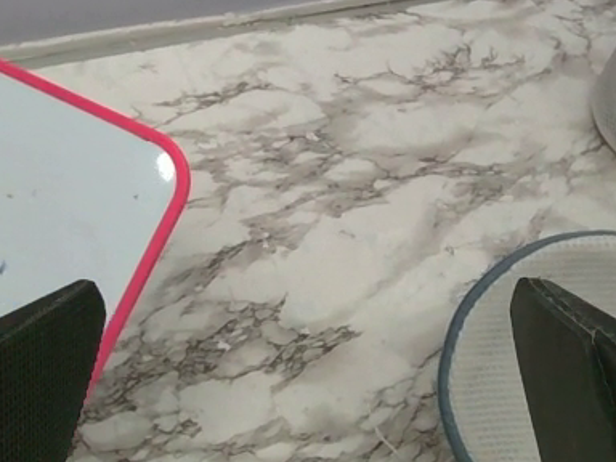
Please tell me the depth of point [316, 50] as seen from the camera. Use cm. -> 65.2 cm
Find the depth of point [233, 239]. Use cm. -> 51.2 cm
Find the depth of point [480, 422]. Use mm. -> 362 mm
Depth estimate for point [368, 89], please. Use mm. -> 625 mm
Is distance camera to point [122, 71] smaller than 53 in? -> yes
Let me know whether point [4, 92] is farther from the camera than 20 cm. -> yes
